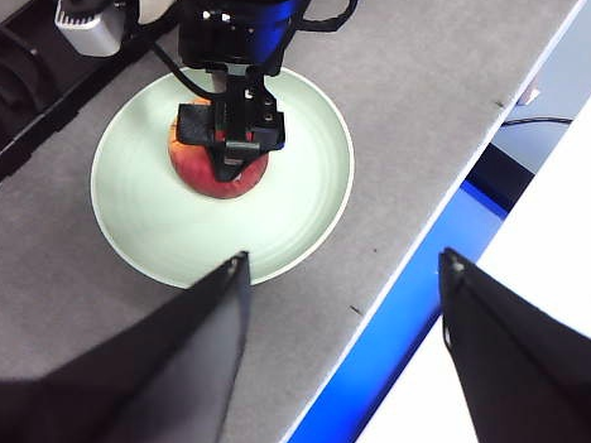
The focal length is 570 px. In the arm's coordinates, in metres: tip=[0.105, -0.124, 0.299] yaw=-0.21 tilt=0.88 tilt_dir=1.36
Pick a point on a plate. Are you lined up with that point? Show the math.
Plate: at (297, 202)
Where the gripper would land if lowered vertically: (352, 421)
Error right in the picture ≈ -0.041 m
Error up in the picture ≈ 0.155 m
Picture right, in the arm's axes = (cos(yaw), sin(yaw)) = (cos(-0.21), sin(-0.21)) = (0.978, -0.208)
Picture up, in the arm's axes = (-sin(yaw), cos(yaw)) = (0.208, 0.978)
Move = error right × picture right + error up × picture up = -0.041 × (0.978, -0.208) + 0.155 × (0.208, 0.978) = (-0.008, 0.160) m
Goal = tip + move = (0.105, -0.124) + (-0.008, 0.160) = (0.097, 0.036) m
Distance to move = √((-0.008)² + 0.160²) = 0.160 m
Lined up (within 0.02 m)? 0.160 ≥ 0.02, so no
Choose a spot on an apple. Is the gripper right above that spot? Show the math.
Apple: at (215, 182)
Where the gripper would land if lowered vertically: (352, 421)
Error right in the picture ≈ -0.095 m
Error up in the picture ≈ 0.148 m
Picture right, in the arm's axes = (cos(yaw), sin(yaw)) = (cos(-0.21), sin(-0.21)) = (0.978, -0.208)
Picture up, in the arm's axes = (-sin(yaw), cos(yaw)) = (0.208, 0.978)
Move = error right × picture right + error up × picture up = -0.095 × (0.978, -0.208) + 0.148 × (0.208, 0.978) = (-0.062, 0.165) m
Goal = tip + move = (0.105, -0.124) + (-0.062, 0.165) = (0.043, 0.041) m
Distance to move = √((-0.062)² + 0.165²) = 0.176 m
Lined up (within 0.02 m)? 0.176 ≥ 0.02, so no
